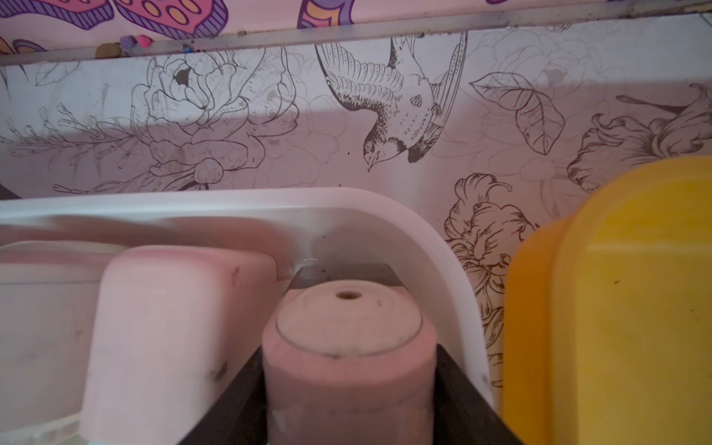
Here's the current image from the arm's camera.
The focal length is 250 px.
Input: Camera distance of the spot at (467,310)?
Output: 3.2 inches
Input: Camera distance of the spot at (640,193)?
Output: 3.4 inches
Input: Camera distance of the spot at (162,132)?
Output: 7.8 inches
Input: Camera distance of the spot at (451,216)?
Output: 6.4 inches
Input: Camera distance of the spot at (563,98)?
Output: 6.5 inches
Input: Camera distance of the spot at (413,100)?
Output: 7.0 inches
